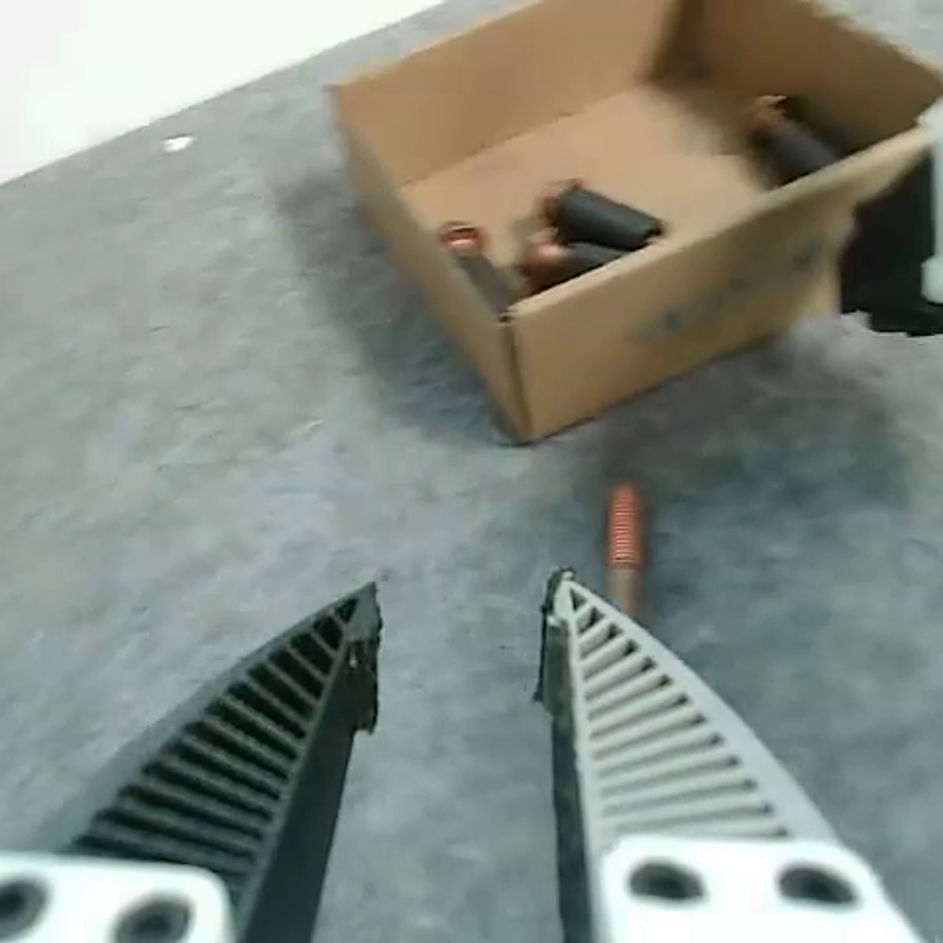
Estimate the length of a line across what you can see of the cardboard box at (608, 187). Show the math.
True size ≈ 16.8 cm
Opposite edges: (410, 274), (910, 55)
Size in pixels = sqrt((910 - 410)^2 + (274 - 55)^2) = 546 px
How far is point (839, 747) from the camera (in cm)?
19.8
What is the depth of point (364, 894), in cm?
19.8
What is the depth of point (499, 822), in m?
0.201
